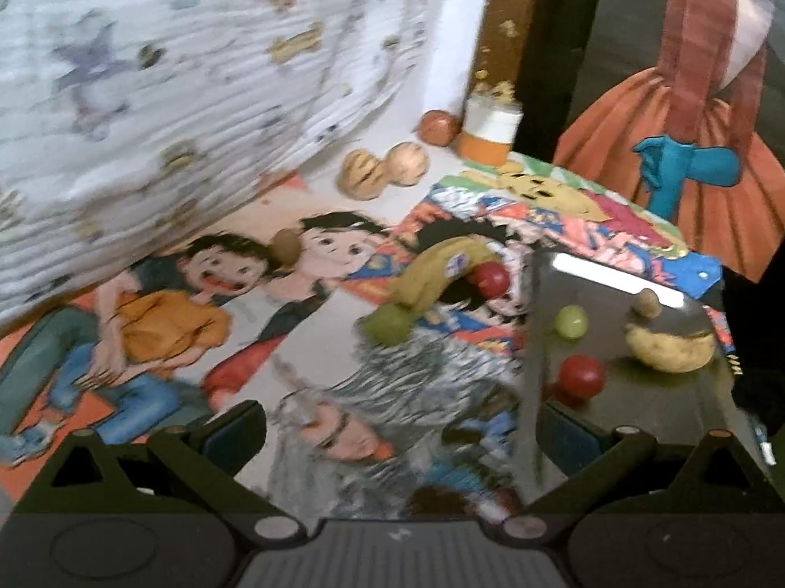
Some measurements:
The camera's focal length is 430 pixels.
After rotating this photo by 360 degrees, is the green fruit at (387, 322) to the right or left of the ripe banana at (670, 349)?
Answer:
left
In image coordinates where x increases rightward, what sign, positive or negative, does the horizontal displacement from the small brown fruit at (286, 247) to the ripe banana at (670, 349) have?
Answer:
positive
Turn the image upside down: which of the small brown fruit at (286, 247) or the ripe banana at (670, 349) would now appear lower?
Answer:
the small brown fruit
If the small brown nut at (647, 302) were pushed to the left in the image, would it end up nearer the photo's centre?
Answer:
yes
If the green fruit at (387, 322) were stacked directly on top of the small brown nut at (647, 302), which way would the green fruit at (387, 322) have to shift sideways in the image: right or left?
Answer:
right
